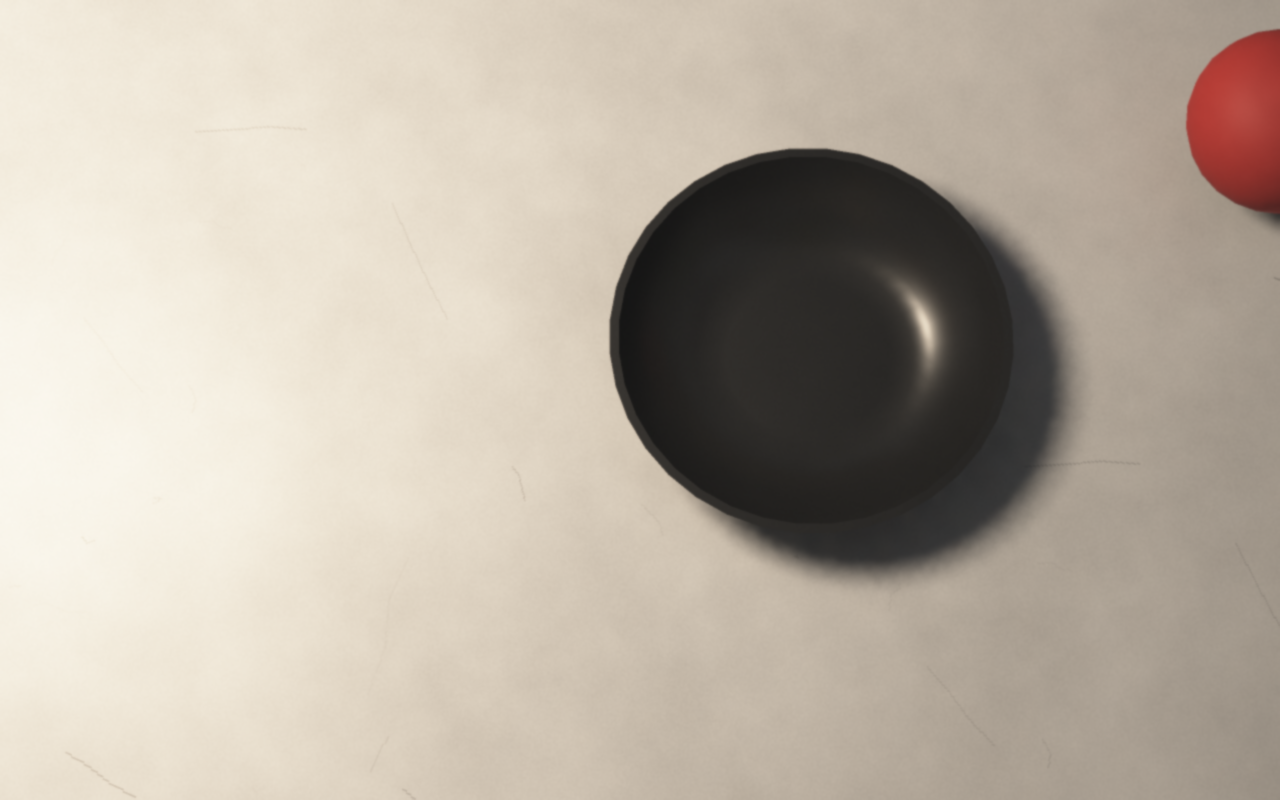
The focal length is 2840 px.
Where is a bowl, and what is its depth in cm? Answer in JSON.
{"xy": [811, 340], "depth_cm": 93.1}
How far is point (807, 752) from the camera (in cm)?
89.6
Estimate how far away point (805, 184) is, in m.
0.932
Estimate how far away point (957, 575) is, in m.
0.912
